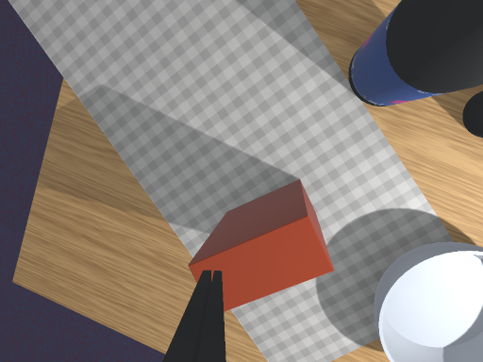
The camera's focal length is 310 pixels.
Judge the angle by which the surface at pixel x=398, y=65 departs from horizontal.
90°
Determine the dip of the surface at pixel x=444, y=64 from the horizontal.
64°
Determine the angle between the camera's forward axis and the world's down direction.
13°
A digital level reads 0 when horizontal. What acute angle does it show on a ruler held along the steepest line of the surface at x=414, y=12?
63°
